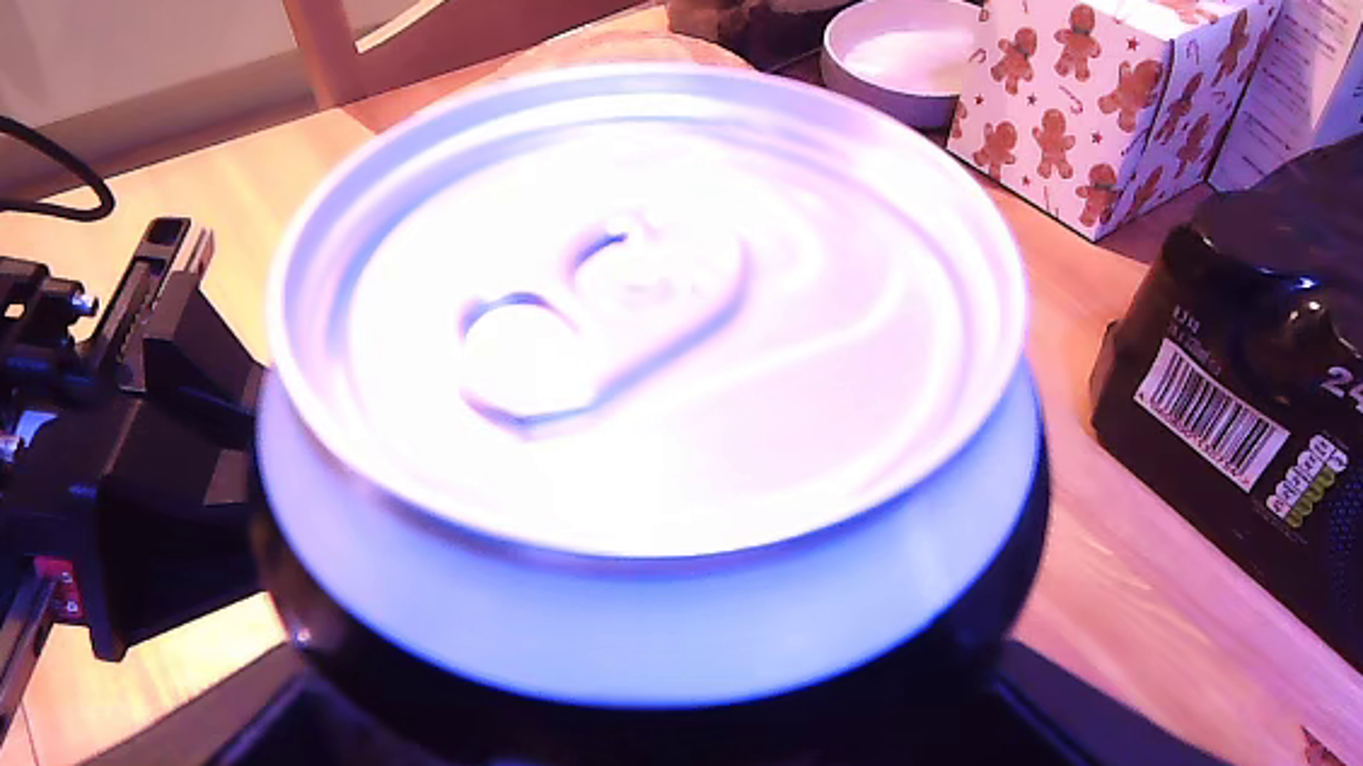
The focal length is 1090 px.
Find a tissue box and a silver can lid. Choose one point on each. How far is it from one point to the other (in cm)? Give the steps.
Tissue box: at (1100, 88), depth ≈ 55.4 cm
Silver can lid: at (605, 310), depth ≈ 8.7 cm
Gap in the image plane ≈ 28.3 cm
Depth gap = 55.4 − 8.7 = 46.7 cm
Straight-line distance = √(gap in the image plane² + depth gap²) = √(28.3² + 46.7²) = 54.6 cm
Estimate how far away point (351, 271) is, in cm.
9.1
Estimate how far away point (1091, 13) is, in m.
0.540
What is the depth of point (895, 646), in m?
0.075
